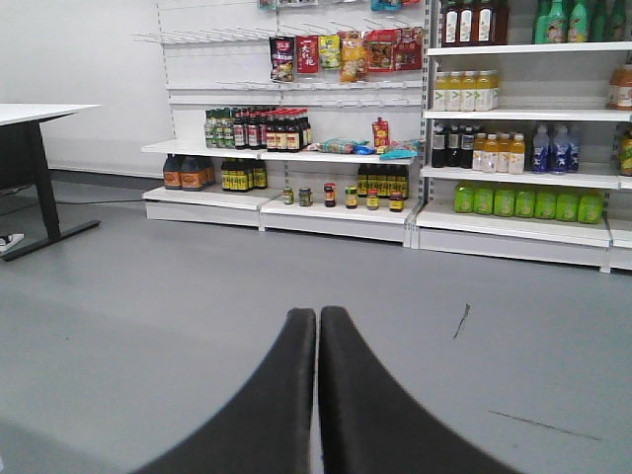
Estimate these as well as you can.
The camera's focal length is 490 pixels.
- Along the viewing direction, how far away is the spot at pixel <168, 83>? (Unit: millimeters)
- About 3284 mm.
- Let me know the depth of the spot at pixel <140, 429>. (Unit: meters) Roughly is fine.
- About 1.40 m.
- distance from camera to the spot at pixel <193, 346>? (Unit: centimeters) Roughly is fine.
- About 178 cm.
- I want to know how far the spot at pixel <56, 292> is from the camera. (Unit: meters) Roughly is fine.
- About 2.25 m.
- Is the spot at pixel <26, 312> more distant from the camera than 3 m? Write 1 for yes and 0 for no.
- 0
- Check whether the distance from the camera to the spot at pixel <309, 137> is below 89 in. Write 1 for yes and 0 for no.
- 0
